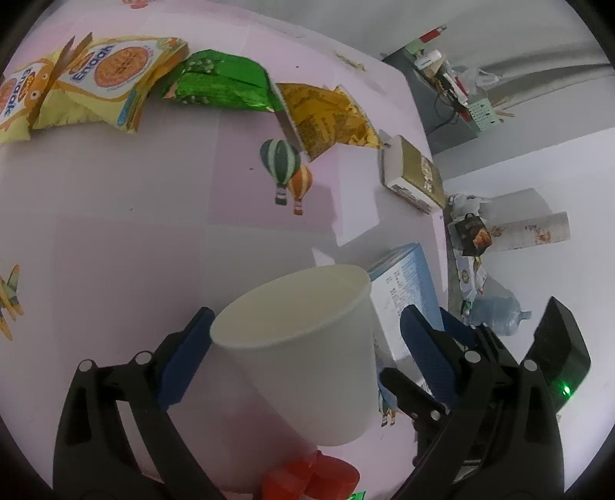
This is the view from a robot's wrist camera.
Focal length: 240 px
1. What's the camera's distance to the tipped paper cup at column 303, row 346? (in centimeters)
7.1 centimeters
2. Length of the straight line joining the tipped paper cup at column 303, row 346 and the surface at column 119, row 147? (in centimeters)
14.2 centimeters
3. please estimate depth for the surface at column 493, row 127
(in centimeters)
78.7 centimeters
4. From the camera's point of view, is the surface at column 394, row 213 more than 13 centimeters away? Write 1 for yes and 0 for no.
1
